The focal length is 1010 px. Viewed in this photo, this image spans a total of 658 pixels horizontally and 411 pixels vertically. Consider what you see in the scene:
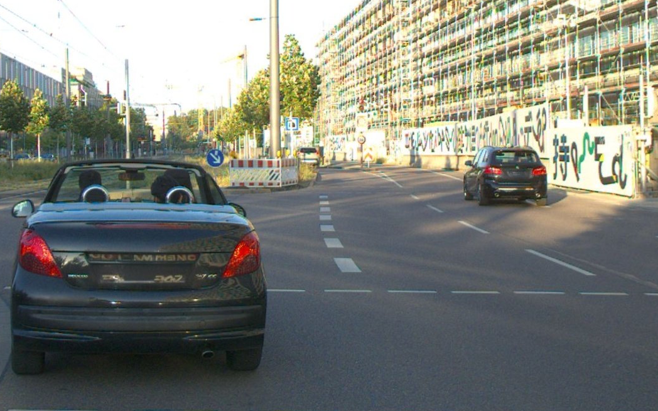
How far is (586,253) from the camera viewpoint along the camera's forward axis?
618 inches

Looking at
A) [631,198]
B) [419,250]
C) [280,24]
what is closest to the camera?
[419,250]

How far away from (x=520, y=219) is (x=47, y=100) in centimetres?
5349

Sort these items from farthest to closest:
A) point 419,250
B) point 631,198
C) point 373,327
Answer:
point 631,198 → point 419,250 → point 373,327

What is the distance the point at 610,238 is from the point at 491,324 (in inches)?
394

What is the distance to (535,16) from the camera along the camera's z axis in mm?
71217

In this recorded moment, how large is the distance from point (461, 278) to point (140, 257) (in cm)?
689

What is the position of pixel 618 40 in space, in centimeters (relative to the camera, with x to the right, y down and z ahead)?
(1615, -885, 5767)

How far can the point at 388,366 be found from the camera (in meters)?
7.31

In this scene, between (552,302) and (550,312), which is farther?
(552,302)

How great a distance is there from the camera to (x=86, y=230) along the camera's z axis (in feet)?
20.3

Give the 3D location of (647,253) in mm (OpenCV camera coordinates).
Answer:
(4786, 668, 15813)

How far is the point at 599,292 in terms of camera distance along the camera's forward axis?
11.4m

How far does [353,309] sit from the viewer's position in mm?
9741

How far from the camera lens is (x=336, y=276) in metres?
12.4

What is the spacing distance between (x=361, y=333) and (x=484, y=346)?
1041 millimetres

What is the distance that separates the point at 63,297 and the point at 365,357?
252 cm

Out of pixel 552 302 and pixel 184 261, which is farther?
pixel 552 302

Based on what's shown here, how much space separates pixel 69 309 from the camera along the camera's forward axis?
5.98m

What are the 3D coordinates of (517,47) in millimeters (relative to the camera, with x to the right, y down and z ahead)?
(13665, -10961, 74210)

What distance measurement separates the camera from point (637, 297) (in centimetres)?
1107

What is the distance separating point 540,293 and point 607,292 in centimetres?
79

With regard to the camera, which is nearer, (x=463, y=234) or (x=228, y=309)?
(x=228, y=309)
